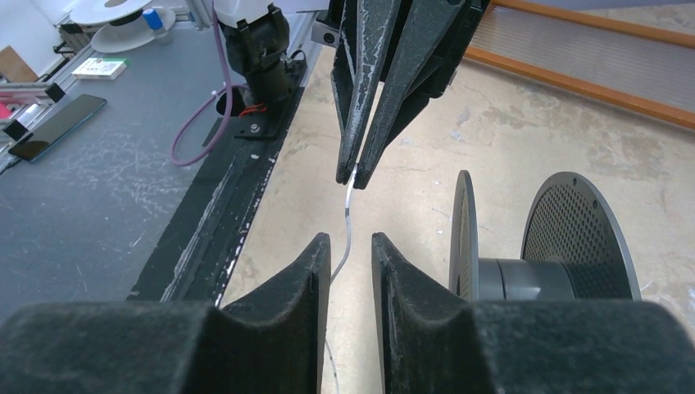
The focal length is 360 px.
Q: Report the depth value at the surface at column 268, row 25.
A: 47.3 centimeters.
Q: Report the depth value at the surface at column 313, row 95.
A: 58.9 centimeters.
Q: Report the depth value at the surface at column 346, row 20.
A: 16.6 centimeters.
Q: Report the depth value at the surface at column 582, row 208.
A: 19.3 centimeters.
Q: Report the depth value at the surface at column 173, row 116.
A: 60.5 centimeters.
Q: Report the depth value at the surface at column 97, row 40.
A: 82.4 centimeters.
